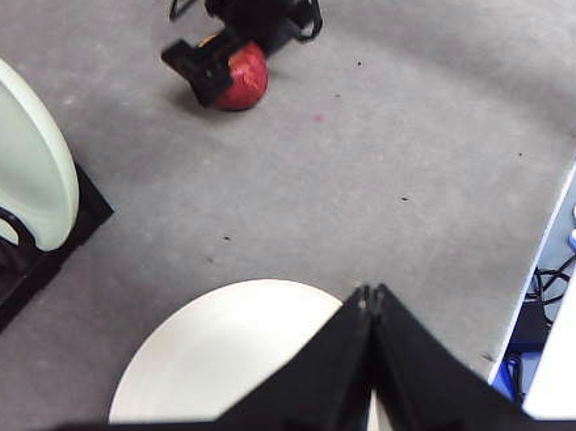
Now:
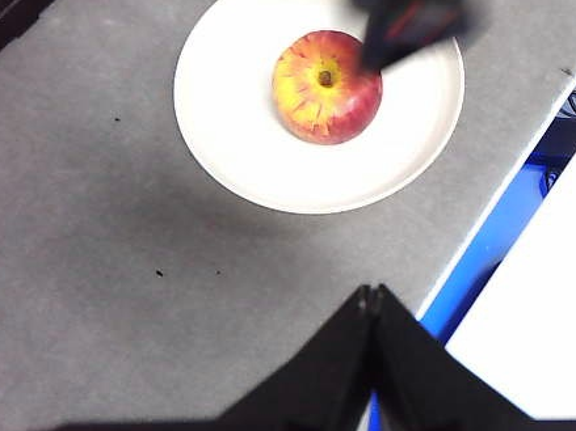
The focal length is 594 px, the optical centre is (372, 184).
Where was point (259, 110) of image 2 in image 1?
out of view
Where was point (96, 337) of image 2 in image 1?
out of view
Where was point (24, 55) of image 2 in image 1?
out of view
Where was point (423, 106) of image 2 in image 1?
hidden
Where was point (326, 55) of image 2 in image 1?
hidden
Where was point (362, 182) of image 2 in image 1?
out of view
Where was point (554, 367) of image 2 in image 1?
out of view
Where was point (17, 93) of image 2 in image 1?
out of view
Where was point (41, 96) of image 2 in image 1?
out of view
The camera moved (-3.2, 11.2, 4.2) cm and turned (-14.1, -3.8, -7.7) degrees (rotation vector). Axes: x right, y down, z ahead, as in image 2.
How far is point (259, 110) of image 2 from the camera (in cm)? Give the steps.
In image 1: out of view, so can't triangulate
Depth by eye ≈ 42.2 cm
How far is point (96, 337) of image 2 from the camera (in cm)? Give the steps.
In image 1: out of view, so can't triangulate
Depth by eye ≈ 37.7 cm
